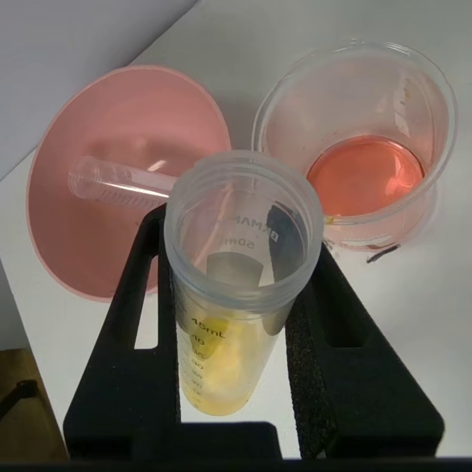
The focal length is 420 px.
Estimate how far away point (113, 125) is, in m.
0.312
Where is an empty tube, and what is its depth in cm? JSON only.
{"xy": [118, 183], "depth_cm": 30.0}
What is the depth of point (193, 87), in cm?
24.8
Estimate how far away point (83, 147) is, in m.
0.314
